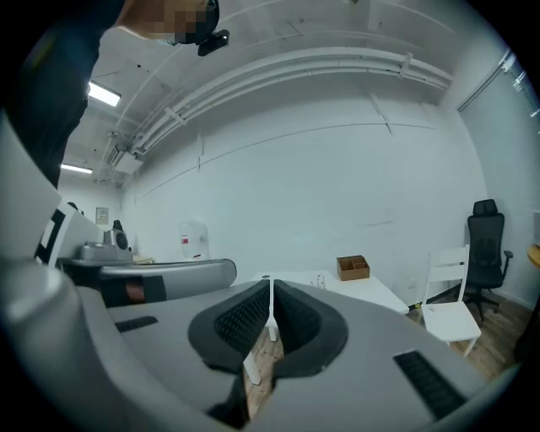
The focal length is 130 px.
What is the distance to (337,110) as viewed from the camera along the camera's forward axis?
1124mm

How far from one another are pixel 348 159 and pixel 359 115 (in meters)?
0.632

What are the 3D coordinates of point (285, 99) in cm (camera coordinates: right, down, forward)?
(17.9, -152.2, 131.7)

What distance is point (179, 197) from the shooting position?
5.799 ft

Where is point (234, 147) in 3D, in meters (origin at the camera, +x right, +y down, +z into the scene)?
(-0.471, -0.890, 1.484)

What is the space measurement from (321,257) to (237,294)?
48.57 inches

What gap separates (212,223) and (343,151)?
1.717m

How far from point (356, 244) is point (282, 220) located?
0.756 m

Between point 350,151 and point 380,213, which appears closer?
point 380,213

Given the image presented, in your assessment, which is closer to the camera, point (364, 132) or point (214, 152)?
point (364, 132)

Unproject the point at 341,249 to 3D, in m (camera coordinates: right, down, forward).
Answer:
(0.656, 0.309, 1.102)

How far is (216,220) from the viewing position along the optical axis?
1518 mm

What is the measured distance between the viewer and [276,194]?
1305mm

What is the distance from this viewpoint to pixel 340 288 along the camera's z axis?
2.135 ft

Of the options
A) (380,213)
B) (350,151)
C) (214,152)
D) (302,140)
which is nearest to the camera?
(380,213)

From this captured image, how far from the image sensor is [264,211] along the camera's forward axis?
1336mm

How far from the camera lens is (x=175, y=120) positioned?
51.95 inches

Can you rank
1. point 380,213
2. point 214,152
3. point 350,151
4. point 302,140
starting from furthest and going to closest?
1. point 214,152
2. point 302,140
3. point 350,151
4. point 380,213

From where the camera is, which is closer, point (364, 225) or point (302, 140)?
point (364, 225)

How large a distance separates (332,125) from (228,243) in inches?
70.66

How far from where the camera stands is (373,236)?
1014mm

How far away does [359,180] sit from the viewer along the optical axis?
1068mm

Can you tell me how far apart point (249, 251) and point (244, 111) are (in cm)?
187.0
